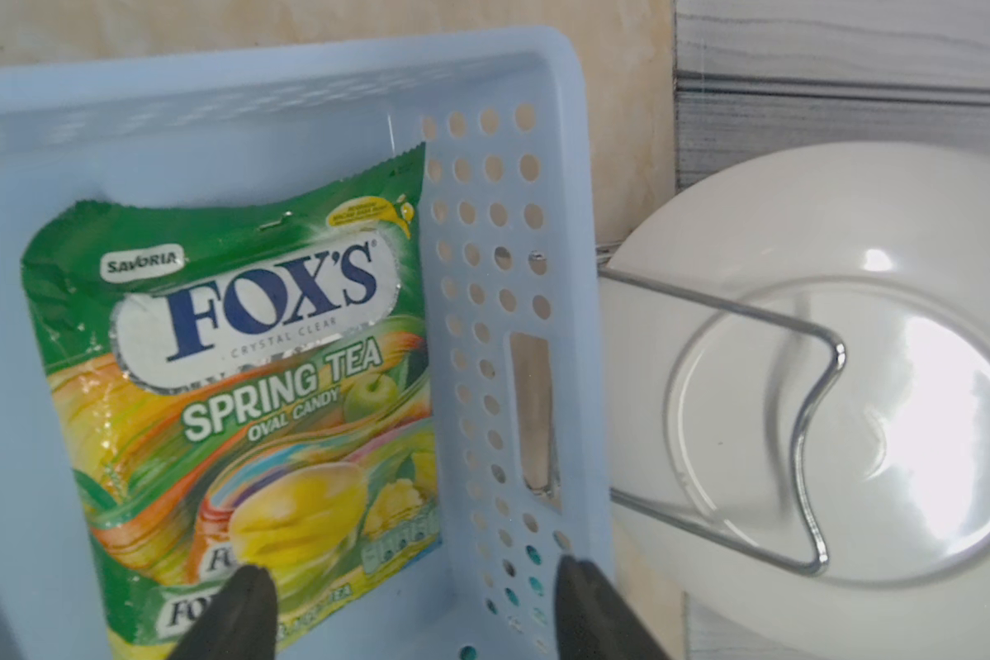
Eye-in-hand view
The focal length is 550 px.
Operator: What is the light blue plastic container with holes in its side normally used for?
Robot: Storing or carrying small items
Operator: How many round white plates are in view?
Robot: One plate
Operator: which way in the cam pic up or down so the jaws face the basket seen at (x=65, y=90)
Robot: up
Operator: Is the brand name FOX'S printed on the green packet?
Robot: Yes, FOX'S is printed on the green packet.
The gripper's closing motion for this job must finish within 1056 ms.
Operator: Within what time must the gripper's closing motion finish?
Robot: The closing motion must finish within 1056 ms.
